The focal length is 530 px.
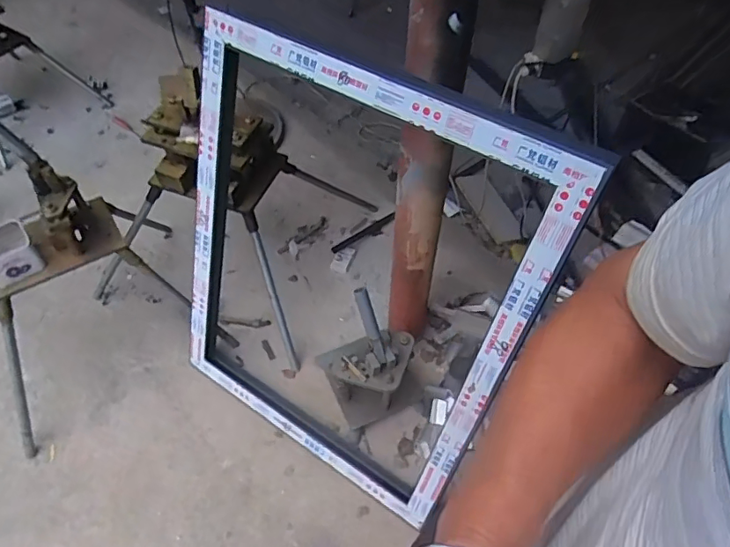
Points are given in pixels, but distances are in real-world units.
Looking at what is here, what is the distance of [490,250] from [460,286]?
0.220 m

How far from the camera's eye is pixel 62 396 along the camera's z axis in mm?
1531

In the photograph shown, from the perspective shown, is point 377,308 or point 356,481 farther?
point 377,308

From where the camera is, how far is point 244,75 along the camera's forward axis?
259.1 cm

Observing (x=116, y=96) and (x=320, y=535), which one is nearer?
(x=320, y=535)

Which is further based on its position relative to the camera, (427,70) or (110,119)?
(110,119)

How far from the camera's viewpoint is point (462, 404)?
108.1 cm

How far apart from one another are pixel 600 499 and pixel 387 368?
0.955m

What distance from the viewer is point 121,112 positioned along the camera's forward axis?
8.321 ft

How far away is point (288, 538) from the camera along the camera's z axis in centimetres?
131.9

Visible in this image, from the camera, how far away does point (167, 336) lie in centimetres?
168.6

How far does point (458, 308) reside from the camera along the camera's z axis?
1677 mm

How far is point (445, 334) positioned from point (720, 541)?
1.455m

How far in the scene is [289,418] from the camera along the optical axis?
1.460 meters

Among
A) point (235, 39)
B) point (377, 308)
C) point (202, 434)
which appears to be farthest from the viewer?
point (377, 308)

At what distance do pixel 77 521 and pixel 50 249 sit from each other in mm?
689

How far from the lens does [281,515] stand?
1.353m

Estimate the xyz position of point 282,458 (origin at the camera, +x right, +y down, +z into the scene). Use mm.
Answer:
(-225, 505, 1446)

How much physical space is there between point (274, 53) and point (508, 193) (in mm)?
1422

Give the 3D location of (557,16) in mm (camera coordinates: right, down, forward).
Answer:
(443, -591, 1219)

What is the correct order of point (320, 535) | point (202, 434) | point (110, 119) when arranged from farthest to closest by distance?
point (110, 119) > point (202, 434) > point (320, 535)

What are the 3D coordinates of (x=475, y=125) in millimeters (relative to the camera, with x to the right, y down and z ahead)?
(176, -235, 842)

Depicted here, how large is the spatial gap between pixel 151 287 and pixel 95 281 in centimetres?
19.5
